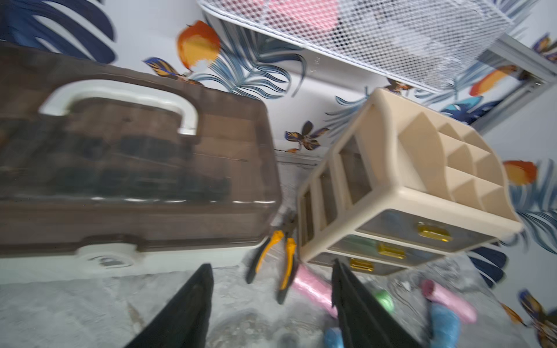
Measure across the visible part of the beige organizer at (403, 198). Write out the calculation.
Actual size ≈ 28.0 cm
Edges: (367, 102), (419, 265)
Size in the image = √((419 − 367)² + (265 − 102)²) = 171 px
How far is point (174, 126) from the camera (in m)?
0.213
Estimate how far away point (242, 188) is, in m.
0.197
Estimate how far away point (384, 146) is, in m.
0.245
